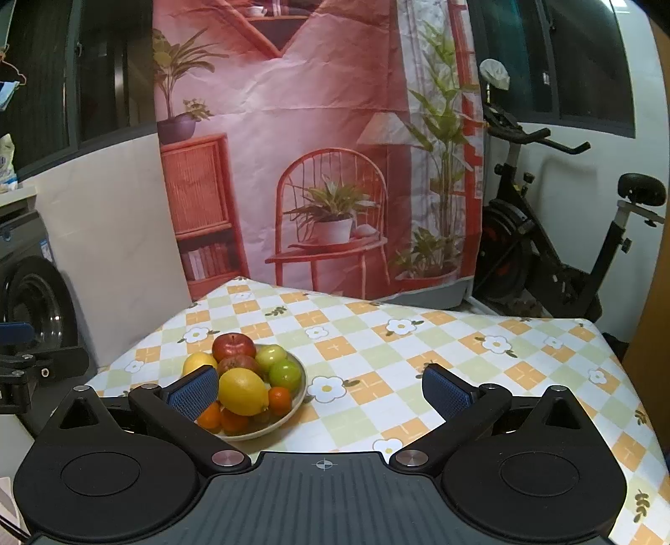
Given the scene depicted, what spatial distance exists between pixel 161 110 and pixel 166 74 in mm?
121

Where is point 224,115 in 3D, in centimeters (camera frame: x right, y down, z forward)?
(-29.1, -53.6, 80.2)

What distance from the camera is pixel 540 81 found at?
1.085 meters

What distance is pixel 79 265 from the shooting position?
1.069 meters

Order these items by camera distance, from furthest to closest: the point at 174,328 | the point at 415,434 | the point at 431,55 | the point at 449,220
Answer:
1. the point at 449,220
2. the point at 431,55
3. the point at 174,328
4. the point at 415,434

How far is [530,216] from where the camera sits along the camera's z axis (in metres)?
1.093

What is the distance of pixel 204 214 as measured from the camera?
2.971 feet

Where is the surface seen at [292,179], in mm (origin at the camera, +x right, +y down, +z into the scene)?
(-89, -364, 959)

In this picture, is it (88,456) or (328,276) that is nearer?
(88,456)

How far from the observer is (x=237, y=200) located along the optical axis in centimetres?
92.5

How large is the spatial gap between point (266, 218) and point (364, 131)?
0.450 m

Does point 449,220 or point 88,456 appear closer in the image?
point 88,456

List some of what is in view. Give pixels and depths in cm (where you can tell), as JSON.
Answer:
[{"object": "bowl", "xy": [298, 400], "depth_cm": 38.8}, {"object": "table", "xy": [460, 356], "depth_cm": 46.3}, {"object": "washing machine", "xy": [33, 302]}]

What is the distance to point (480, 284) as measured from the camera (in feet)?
4.687

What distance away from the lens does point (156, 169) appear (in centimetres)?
104.5

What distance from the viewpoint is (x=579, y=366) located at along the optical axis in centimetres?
37.9

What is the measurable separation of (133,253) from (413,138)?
1.213 m

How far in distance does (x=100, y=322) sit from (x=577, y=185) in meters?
2.304
